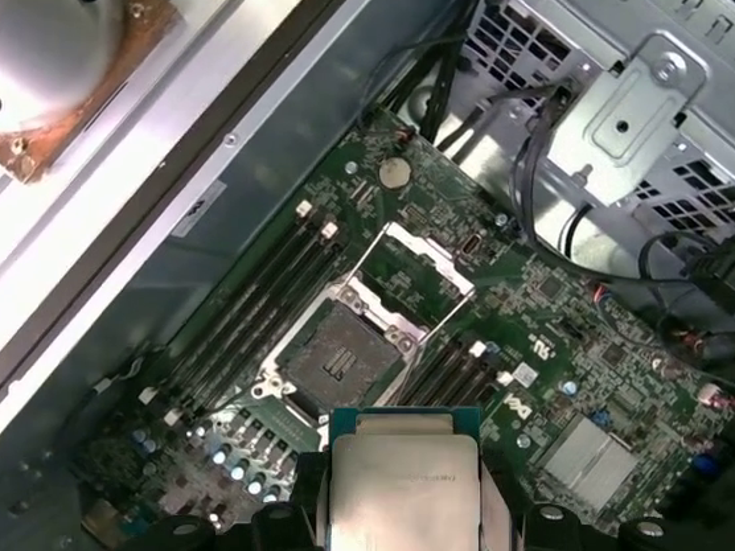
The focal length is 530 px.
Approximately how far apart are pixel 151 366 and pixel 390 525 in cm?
23.2

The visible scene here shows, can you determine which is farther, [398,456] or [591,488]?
[591,488]

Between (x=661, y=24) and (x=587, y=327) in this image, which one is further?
(x=587, y=327)

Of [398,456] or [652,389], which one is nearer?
[398,456]

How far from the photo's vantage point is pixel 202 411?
32.9 cm

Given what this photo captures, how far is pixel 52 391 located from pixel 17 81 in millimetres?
193

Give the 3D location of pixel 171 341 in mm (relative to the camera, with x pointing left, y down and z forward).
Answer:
(123, 42, 332)

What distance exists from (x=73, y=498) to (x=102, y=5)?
29.3 centimetres

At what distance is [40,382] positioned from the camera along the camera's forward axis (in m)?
0.184

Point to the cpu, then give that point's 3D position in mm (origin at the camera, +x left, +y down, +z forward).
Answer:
(403, 500), at (-10, 64, 150)

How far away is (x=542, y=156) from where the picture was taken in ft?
0.852

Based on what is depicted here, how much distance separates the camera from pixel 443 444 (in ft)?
0.498

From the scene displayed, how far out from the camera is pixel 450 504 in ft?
0.490

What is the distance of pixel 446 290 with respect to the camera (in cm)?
33.3

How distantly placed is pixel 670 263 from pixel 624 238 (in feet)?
0.119

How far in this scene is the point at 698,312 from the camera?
32.8 centimetres

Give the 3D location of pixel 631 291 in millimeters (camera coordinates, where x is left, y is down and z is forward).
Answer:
(-175, 10, 344)

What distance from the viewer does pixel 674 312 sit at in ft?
1.083
